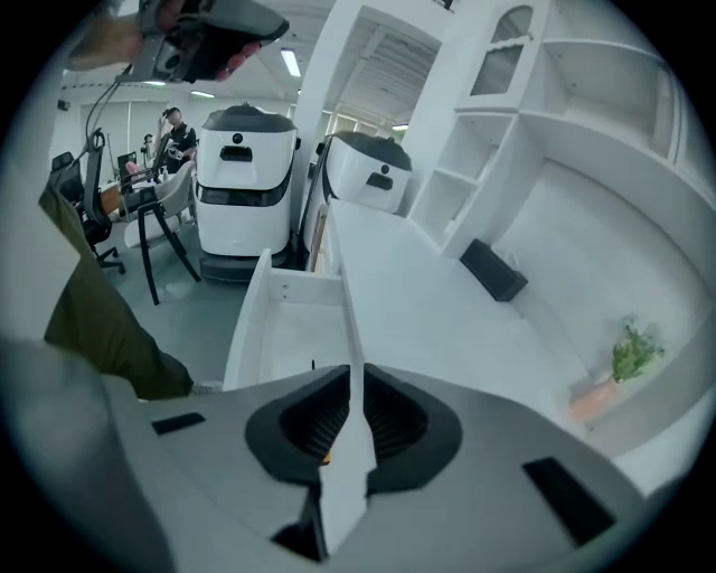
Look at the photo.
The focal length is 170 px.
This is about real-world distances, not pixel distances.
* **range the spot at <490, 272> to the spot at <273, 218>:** 1.07 m
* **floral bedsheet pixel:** no floral bedsheet in view
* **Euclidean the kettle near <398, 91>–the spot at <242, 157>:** not in this picture
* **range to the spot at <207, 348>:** 0.72 m
